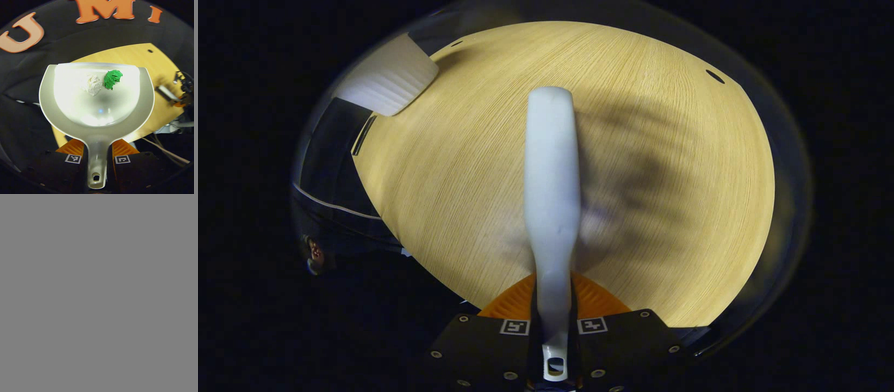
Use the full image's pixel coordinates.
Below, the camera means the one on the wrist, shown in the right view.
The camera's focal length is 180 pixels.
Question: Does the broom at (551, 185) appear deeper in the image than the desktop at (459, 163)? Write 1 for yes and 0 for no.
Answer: 0

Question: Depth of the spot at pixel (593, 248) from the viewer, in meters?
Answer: approx. 0.145 meters

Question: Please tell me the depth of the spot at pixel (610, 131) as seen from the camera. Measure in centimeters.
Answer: approx. 14.0 centimeters

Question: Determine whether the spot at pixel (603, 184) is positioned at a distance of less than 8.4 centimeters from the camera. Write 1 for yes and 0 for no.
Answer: 0

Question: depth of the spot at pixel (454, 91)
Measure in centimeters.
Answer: approx. 17.4 centimeters

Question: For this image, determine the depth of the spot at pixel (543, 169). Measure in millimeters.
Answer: approx. 101 millimeters

